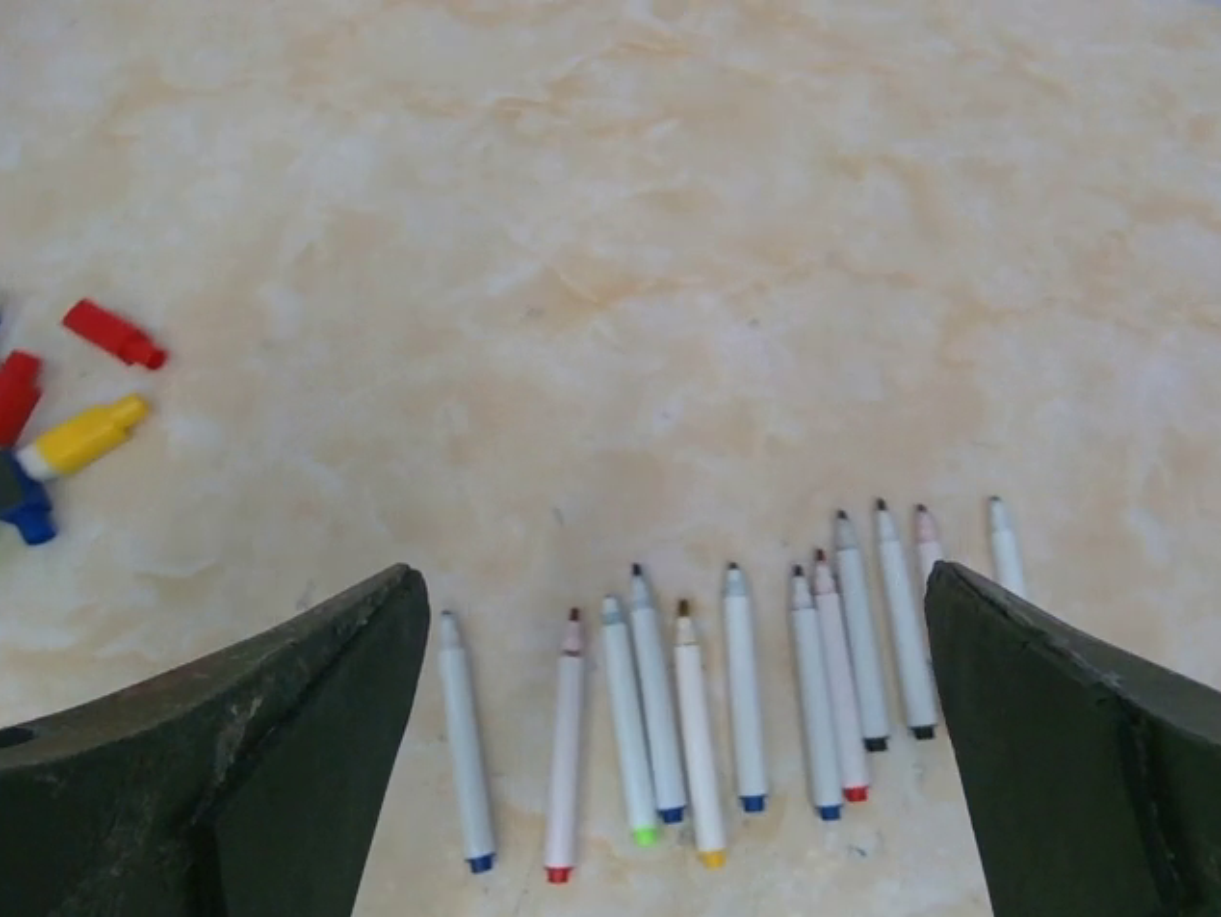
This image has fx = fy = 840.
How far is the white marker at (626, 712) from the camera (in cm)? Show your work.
Actual span ≈ 8.3 cm
Edges: (609, 595), (646, 845)
Span in pixels = √((646 - 609)² + (845 - 595)²) = 253 px
Depth = focal length × actual span / span in pixels = 840 × 8.3 / 253 = 27.6 cm
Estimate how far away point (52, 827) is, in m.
0.061
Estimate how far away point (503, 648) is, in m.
0.289
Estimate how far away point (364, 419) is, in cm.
30.7
